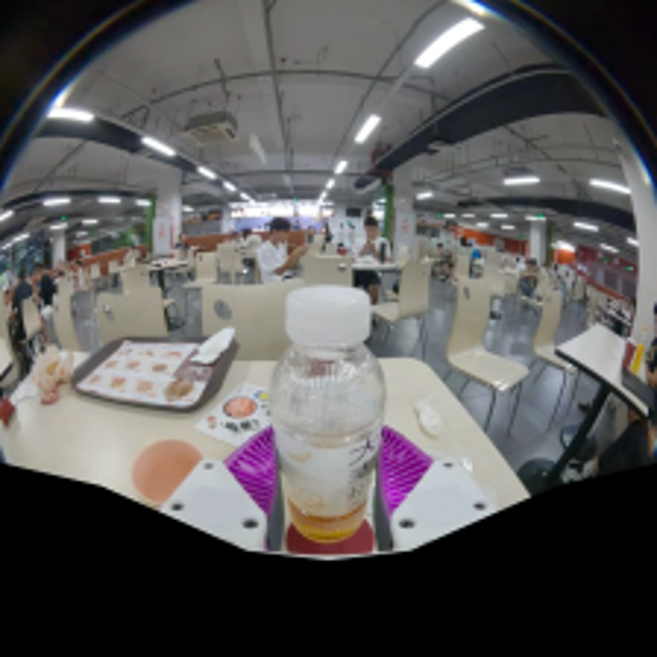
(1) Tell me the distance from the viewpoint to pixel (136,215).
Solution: Approximately 18.7 feet.
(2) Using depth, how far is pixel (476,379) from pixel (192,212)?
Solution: The distance is about 27.5 feet.
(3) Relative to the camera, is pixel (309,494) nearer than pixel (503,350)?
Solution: Yes
